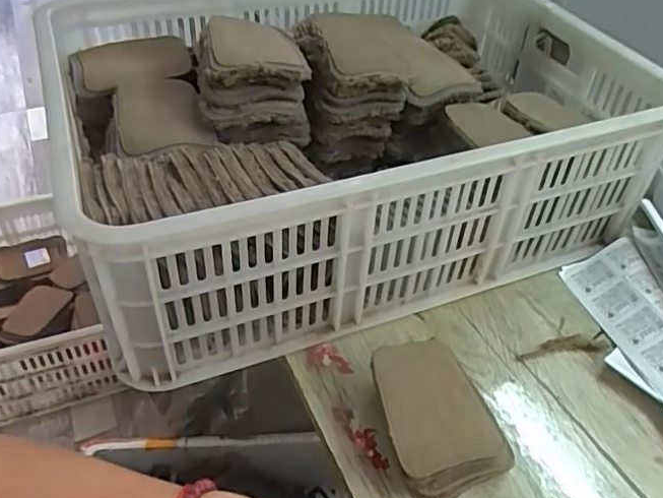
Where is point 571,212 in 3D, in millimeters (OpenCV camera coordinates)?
(259, -40, 640)

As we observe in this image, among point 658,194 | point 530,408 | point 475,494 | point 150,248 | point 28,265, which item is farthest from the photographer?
point 28,265

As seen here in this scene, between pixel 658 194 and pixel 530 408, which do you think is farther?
pixel 658 194

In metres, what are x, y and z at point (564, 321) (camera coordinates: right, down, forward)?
(0.248, 0.076, 0.639)

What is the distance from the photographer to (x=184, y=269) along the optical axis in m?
0.48

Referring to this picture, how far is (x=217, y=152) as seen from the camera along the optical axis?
534mm

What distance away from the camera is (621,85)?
679 mm

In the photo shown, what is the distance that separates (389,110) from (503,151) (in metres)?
0.18

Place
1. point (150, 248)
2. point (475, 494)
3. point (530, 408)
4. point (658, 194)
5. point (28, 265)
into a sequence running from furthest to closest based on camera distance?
point (28, 265), point (658, 194), point (530, 408), point (475, 494), point (150, 248)

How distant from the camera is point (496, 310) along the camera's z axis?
0.65 metres

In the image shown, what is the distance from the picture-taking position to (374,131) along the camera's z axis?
66.6 centimetres

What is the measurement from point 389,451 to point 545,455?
13.4 centimetres

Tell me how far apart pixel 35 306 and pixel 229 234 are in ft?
3.33

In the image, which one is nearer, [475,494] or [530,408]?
[475,494]

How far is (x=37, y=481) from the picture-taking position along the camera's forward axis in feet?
1.11

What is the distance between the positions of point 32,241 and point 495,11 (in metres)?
1.11

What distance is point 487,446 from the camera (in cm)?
47.4

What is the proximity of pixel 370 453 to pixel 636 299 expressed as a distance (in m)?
0.33

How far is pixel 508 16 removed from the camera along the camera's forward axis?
85.1 cm

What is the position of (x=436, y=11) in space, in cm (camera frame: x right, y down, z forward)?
(15.9, -36.1, 88.9)

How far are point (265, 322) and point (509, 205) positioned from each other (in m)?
0.26

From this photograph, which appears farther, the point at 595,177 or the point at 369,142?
the point at 369,142

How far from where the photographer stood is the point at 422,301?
0.64m
